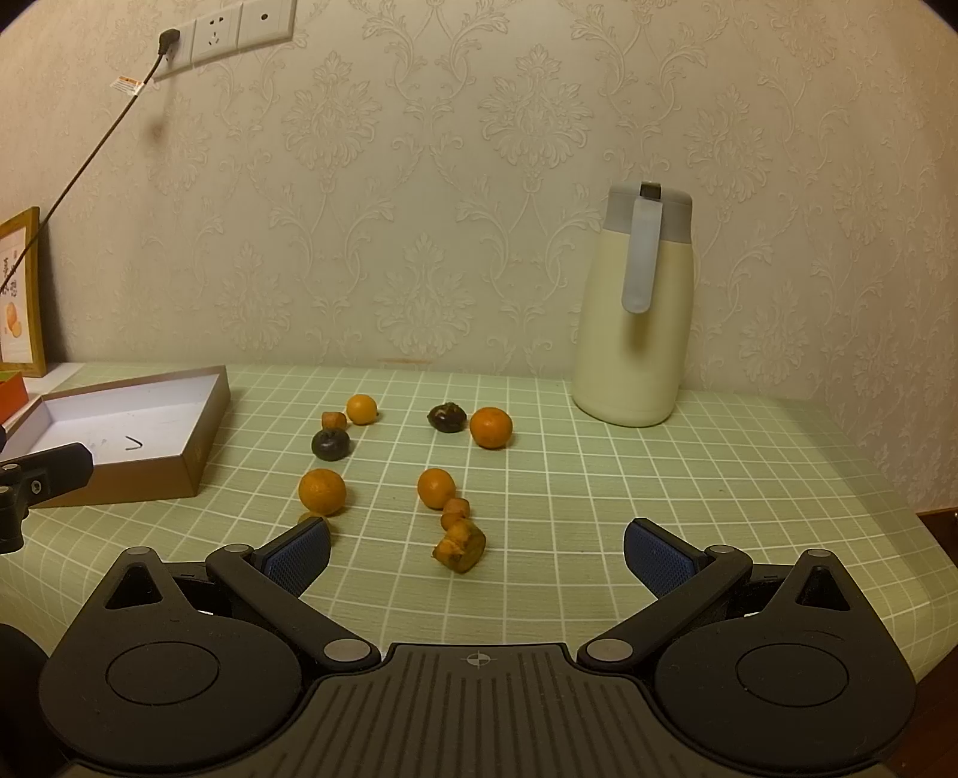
From the camera's viewpoint, on which side of the dark wrinkled fruit at (330, 444) is the small orange at (490, 425) located: right or left?
=> right
To avoid crossing, the arm entering from the image's left edge should take which object, the cream thermos jug or the dark wrinkled fruit at (330, 444)?
=> the dark wrinkled fruit
If this image had been mistakenly mirrored left-to-right, on which side of the small orange at (490, 425) would the cream thermos jug appear, left or right?
=> left
With the cream thermos jug in the right hand and the small orange at (490, 425) in the left, each pinched across its width, which hand has the smaller gap between its fingers, right arm or left arm?
=> left arm
Standing equally far from each, which of the cream thermos jug or the small orange at (490, 425) would call for the shorter focal length to fill the shot?
=> the cream thermos jug
